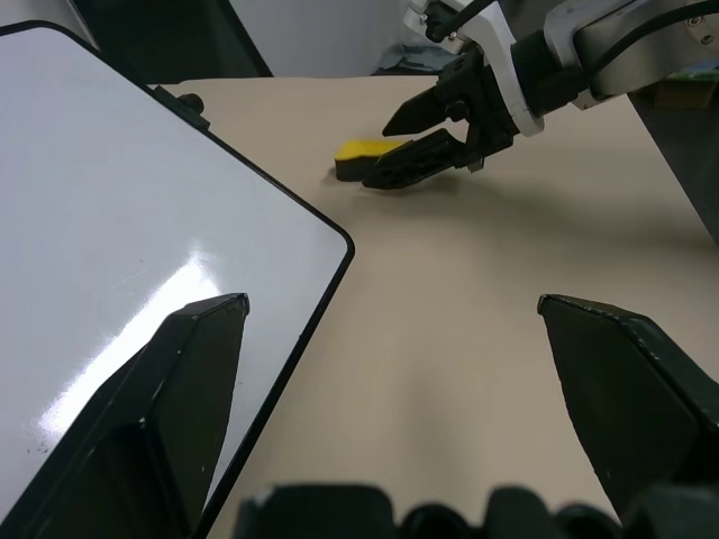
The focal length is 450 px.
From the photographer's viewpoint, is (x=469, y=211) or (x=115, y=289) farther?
(x=469, y=211)

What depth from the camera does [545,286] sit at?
0.784ft

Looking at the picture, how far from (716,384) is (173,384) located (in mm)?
78

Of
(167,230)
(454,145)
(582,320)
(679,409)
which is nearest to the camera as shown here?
(679,409)

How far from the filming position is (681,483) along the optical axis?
0.198ft

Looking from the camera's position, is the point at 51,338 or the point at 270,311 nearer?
the point at 51,338

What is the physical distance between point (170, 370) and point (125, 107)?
0.20 metres

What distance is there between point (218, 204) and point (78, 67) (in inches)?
3.87

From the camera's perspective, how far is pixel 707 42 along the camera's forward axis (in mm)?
215

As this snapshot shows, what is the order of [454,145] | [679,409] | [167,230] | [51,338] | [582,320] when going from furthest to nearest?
[454,145] → [167,230] → [51,338] → [582,320] → [679,409]

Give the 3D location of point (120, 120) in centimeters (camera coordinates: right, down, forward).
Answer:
(-11.6, -7.4, 21.4)

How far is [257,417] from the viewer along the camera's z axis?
17.0 cm

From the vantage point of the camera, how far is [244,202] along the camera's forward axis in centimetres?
22.9

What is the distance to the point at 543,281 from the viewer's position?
0.24 metres

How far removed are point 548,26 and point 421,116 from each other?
0.310 ft

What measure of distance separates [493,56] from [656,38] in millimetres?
79

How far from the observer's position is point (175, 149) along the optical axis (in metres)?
0.22

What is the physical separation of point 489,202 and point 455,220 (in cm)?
3.3

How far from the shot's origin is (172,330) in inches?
2.82

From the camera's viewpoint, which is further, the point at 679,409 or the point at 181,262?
the point at 181,262

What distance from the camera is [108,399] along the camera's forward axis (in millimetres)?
60

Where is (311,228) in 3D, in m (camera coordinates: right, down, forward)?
(-0.026, -0.024, 0.246)

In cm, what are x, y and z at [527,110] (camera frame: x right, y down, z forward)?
(9.9, -9.5, 25.8)
